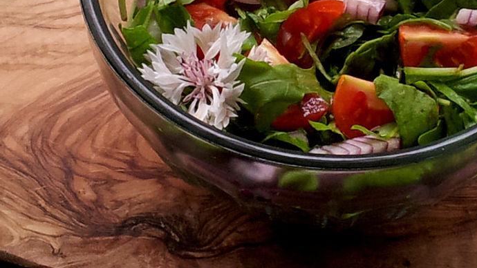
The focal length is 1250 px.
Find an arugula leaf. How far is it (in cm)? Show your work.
Pixel: (275, 89)
Opposite edges: (240, 96), (317, 81)
Size in pixels = √((317 − 240)² + (96 − 81)²) = 78 px
Actual size ≈ 2.7 cm
Distance from the camera = focal length × actual size / size in pixels = 1250 × 2.7 / 78 = 43.3 cm
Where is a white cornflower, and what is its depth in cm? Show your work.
Pixel: (200, 71)
Opposite edges: (164, 35), (238, 107)
Size in pixels = √((238 − 164)² + (107 − 35)²) = 103 px
Actual size ≈ 3.5 cm
Distance from the camera = focal length × actual size / size in pixels = 1250 × 3.5 / 103 = 42.5 cm
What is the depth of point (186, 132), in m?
0.40
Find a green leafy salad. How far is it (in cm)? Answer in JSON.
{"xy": [328, 13], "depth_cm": 45.9}
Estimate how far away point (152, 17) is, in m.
0.46
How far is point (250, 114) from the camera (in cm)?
43.4
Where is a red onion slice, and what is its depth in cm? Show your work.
Pixel: (359, 146)
Opposite edges: (309, 151), (400, 142)
Size in pixels = √((400 − 309)² + (151 − 142)²) = 91 px
Actual size ≈ 3.1 cm
Distance from the camera = focal length × actual size / size in pixels = 1250 × 3.1 / 91 = 42.6 cm
